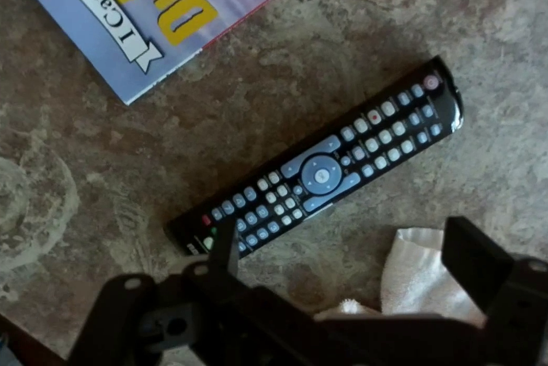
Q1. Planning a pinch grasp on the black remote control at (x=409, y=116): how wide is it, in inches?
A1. 1.7 in

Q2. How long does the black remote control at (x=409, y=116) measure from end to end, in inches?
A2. 7.7 in

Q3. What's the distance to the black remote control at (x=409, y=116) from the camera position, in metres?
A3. 0.228 m

